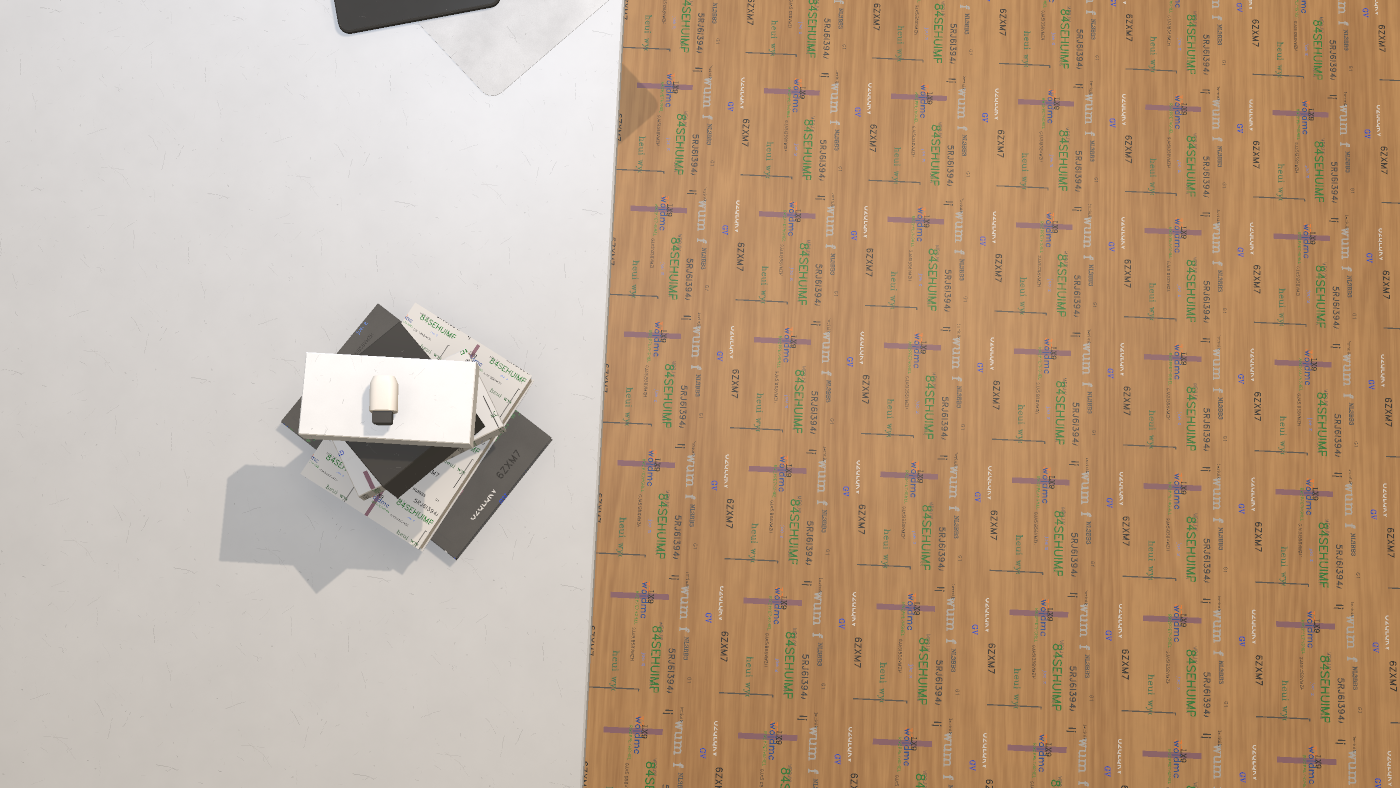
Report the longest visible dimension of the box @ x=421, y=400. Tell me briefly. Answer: Roughly 15 centimeters at its longest.
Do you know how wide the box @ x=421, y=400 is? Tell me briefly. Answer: About 7 centimeters across.
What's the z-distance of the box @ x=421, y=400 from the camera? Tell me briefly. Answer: Depth: 162 centimeters.
